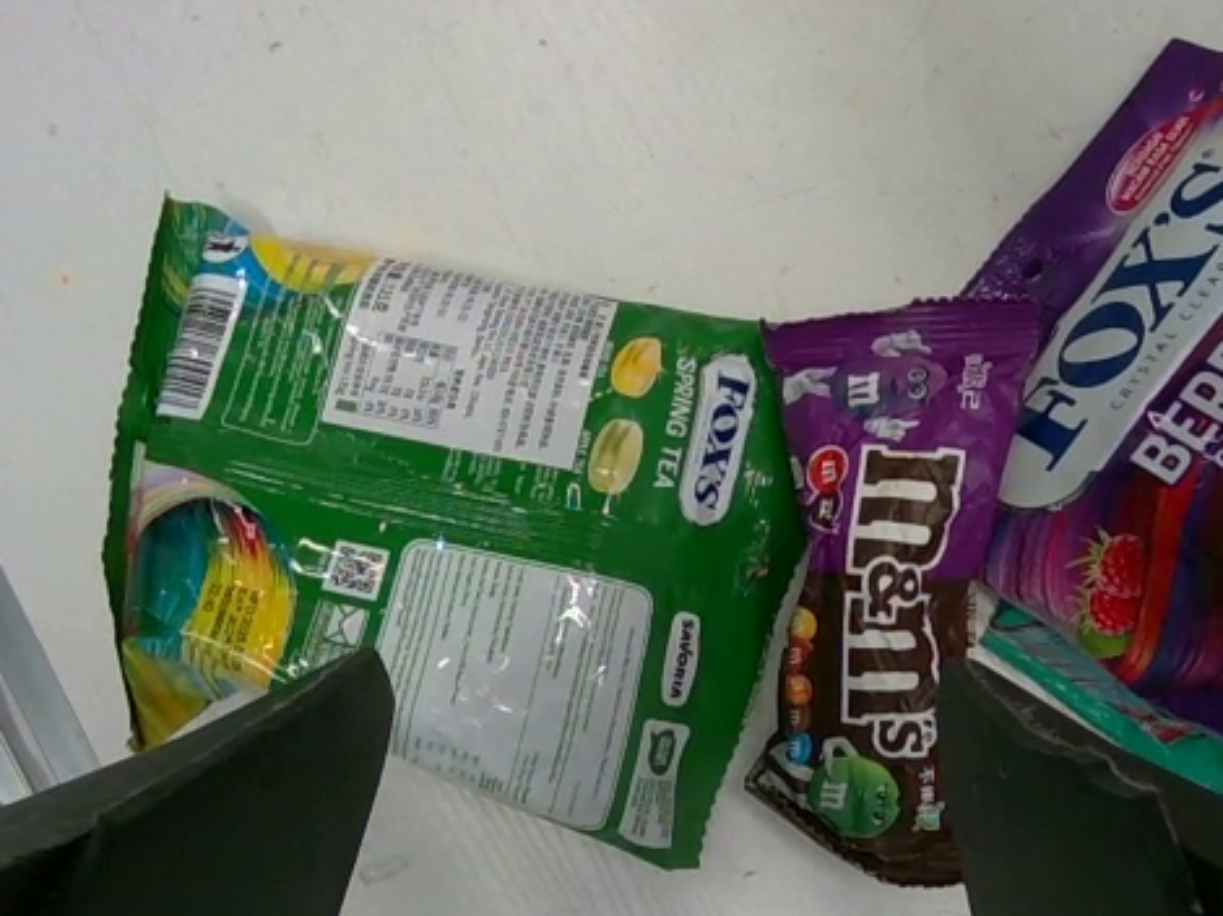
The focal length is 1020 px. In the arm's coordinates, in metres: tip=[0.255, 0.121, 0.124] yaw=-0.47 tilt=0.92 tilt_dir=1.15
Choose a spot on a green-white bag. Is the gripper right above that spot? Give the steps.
Green-white bag: pixel (469, 529)
Going straight down, the gripper lands at: (699, 653)
Error right in the picture ≈ -0.050 m
Error up in the picture ≈ 0.027 m
Picture right, in the arm's axes = (cos(yaw), sin(yaw)) = (cos(-0.47), sin(-0.47)) = (0.892, -0.453)
Picture up, in the arm's axes = (-sin(yaw), cos(yaw)) = (0.453, 0.892)
Move = error right × picture right + error up × picture up = -0.050 × (0.892, -0.453) + 0.027 × (0.453, 0.892) = (-0.032, 0.047) m
Target = tip + move = (0.255, 0.121) + (-0.032, 0.047) = (0.223, 0.168) m
Distance to move = √((-0.032)² + 0.047²) = 0.057 m
Lined up (within 0.02 m)? 0.057 ≥ 0.02, so no
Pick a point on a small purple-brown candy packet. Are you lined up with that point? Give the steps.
Small purple-brown candy packet: pixel (886, 633)
Going straight down, the gripper lands at: (699, 653)
Error right in the picture ≈ 0.042 m
Error up in the picture ≈ 0.006 m
Picture right, in the arm's axes = (cos(yaw), sin(yaw)) = (cos(-0.47), sin(-0.47)) = (0.892, -0.453)
Picture up, in the arm's axes = (-sin(yaw), cos(yaw)) = (0.453, 0.892)
Move = error right × picture right + error up × picture up = 0.042 × (0.892, -0.453) + 0.006 × (0.453, 0.892) = (0.040, -0.014) m
Target = tip + move = (0.255, 0.121) + (0.040, -0.014) = (0.295, 0.107) m
Distance to move = √(0.040² + (-0.014)²) = 0.042 m
Lined up (within 0.02 m)? 0.042 ≥ 0.02, so no
